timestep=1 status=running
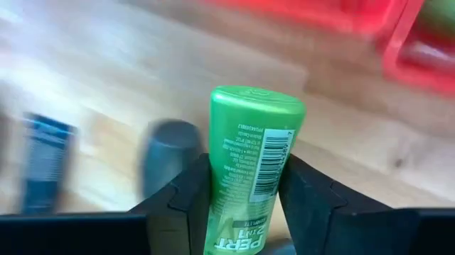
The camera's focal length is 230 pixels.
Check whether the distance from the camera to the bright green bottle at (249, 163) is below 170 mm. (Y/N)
Y

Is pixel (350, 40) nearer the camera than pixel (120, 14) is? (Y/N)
Y

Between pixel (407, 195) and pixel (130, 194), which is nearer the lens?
Pixel (407, 195)

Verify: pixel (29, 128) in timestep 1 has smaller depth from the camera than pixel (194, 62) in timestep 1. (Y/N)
N

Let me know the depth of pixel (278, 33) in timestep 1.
145 mm

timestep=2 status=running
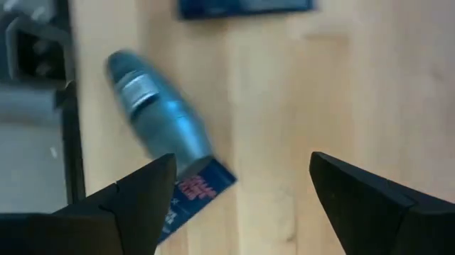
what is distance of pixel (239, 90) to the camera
179 mm

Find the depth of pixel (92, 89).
201 mm

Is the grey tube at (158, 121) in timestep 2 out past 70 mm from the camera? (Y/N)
Y

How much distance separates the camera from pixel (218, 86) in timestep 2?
182 mm

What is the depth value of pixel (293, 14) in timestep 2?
170 mm

